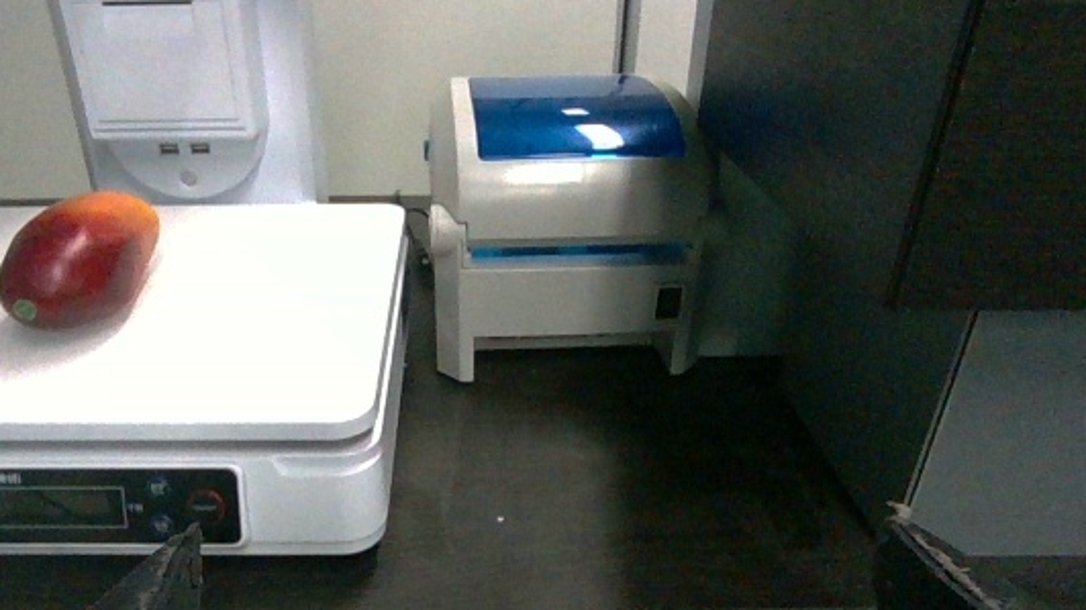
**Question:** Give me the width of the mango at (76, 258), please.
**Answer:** I'd estimate 7.1 cm.

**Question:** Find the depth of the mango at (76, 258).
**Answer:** Depth: 39.7 cm.

